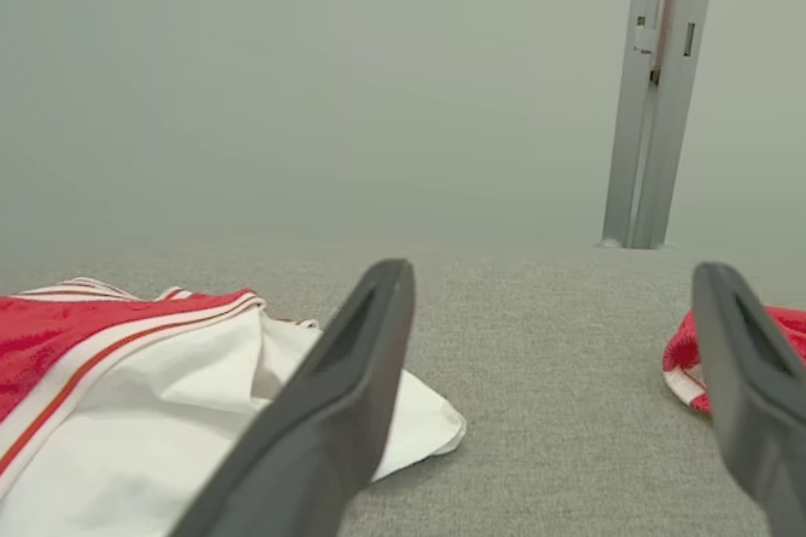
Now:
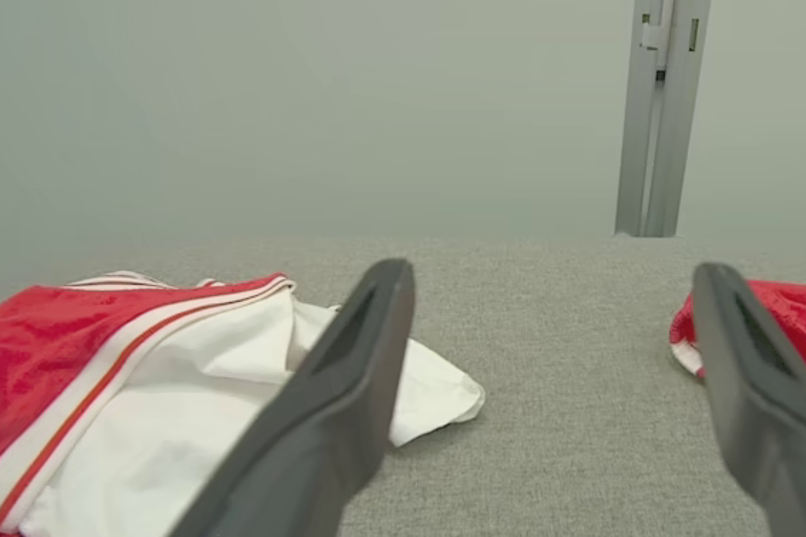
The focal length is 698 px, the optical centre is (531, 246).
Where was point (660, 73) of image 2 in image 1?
[653, 77]
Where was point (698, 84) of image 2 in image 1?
[692, 90]
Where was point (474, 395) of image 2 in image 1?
[455, 425]
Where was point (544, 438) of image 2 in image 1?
[529, 473]
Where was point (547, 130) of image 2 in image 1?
[536, 133]
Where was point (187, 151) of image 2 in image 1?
[162, 144]
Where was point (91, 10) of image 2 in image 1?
out of view
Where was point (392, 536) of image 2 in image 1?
out of view
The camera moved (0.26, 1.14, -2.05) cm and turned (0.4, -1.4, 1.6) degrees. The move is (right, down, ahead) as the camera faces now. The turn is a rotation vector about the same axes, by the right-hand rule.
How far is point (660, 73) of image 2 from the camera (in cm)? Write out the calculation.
In image 1: (653, 77)
Lens distortion: small
Corrected for the turn = (653, 77) rotated by (-0.4, 1.4, -1.6) degrees = (666, 78)
Shift in x = 666 - 660 = 6 px, too small to triangulate
Depth ≈ 79.1 cm
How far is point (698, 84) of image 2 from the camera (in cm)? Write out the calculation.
In image 1: (692, 90)
Lens distortion: small
Corrected for the turn = (692, 90) rotated by (-0.4, 1.4, -1.6) degrees = (705, 90)
Shift in x = 705 - 698 = 7 px, too small to triangulate
Depth ≈ 78.9 cm
